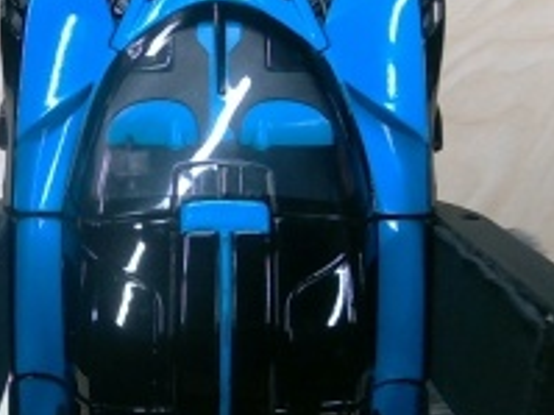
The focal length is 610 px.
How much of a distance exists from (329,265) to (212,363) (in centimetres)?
1.9

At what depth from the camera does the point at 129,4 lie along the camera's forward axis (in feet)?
0.266

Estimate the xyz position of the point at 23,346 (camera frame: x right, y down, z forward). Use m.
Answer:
(-0.034, 0.019, 0.076)

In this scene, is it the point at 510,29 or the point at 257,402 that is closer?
the point at 257,402

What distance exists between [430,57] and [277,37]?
0.022 m

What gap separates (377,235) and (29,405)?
2.01 inches

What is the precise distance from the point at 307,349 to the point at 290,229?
1.5cm

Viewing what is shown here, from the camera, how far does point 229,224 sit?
76 millimetres

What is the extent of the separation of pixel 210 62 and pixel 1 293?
0.042 m

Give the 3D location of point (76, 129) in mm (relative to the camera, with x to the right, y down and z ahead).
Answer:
(-27, -11, 78)

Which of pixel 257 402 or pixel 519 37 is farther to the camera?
pixel 519 37

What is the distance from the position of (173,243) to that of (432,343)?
0.039m

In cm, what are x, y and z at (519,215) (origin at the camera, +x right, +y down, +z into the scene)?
(7.3, 0.2, 20.6)

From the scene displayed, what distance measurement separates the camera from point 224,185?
0.253 ft

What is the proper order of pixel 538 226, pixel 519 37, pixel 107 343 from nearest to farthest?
pixel 107 343 → pixel 538 226 → pixel 519 37

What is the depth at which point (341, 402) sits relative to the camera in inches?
3.12

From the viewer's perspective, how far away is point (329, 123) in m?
0.083

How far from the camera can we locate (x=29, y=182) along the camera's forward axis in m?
0.077

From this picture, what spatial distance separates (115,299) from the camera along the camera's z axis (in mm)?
75

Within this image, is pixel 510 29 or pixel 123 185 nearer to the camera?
pixel 123 185

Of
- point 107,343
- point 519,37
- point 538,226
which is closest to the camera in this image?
point 107,343

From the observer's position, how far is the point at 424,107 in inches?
3.42

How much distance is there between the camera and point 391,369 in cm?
8.4
